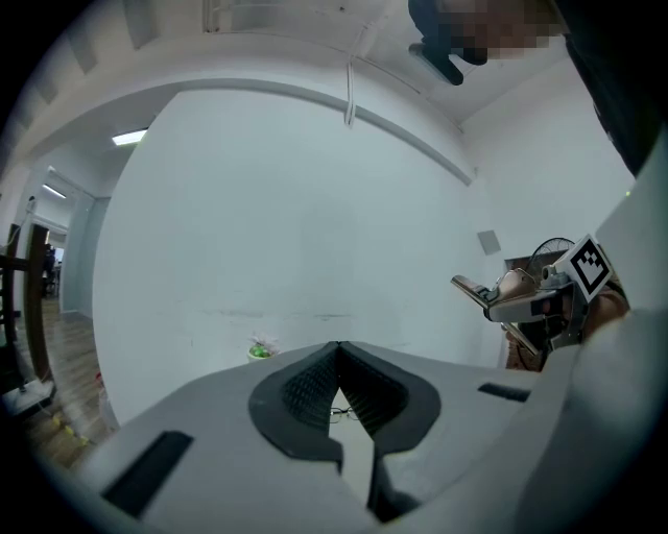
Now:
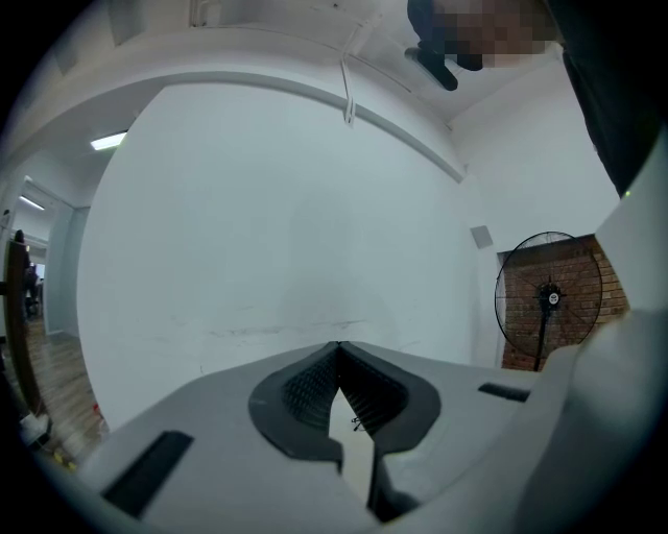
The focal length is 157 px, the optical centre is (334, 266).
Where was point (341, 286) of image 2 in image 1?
[327, 280]
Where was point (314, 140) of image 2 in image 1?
[313, 142]
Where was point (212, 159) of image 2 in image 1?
[218, 160]
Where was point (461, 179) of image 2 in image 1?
[470, 182]
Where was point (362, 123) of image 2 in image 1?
[363, 124]
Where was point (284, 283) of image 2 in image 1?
[272, 272]
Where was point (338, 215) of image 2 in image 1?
[330, 213]
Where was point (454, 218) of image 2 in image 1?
[460, 222]
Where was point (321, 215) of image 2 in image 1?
[313, 212]
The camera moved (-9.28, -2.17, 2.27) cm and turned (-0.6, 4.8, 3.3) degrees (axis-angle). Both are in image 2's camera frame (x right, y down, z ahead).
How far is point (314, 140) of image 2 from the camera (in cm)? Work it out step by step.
In image 1: (313, 142)
Lens distortion: too large to triangulate
Estimated depth: about 56.2 cm
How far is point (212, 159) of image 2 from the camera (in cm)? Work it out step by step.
In image 1: (218, 160)
Lens distortion: too large to triangulate
Estimated depth: about 39.1 cm
